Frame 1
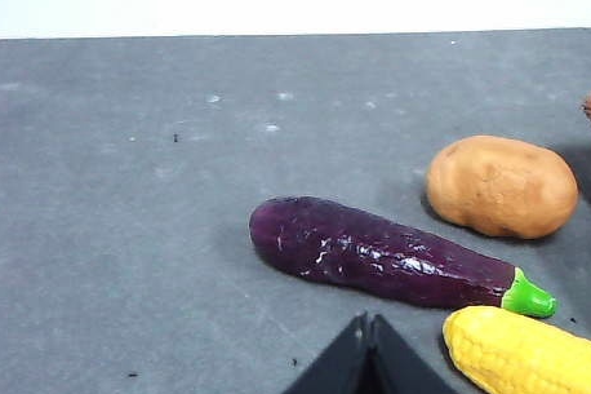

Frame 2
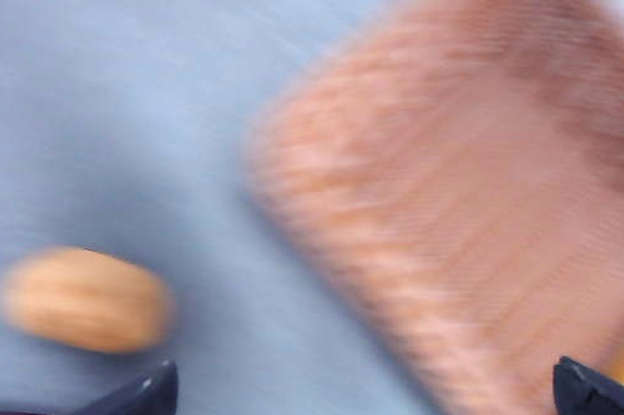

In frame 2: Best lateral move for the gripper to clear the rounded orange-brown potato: right.
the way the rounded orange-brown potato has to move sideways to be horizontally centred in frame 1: left.
